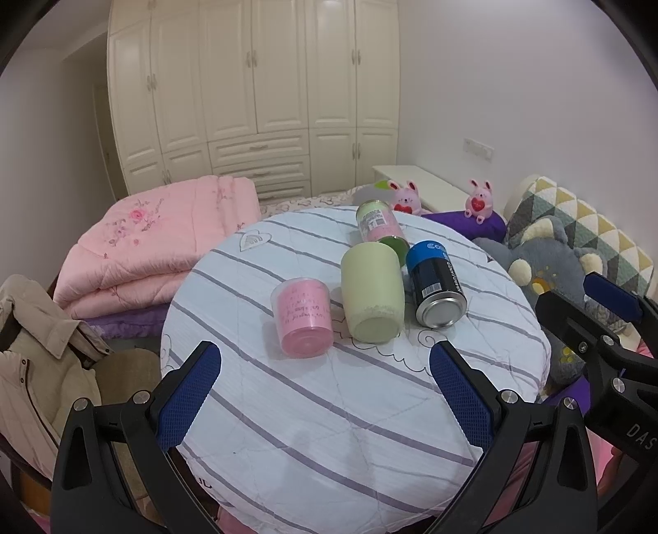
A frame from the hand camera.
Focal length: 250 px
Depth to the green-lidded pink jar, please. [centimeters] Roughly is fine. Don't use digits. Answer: thirty-seven centimetres
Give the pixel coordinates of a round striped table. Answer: (329,410)
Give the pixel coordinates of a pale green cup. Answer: (372,289)
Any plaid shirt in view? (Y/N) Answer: N
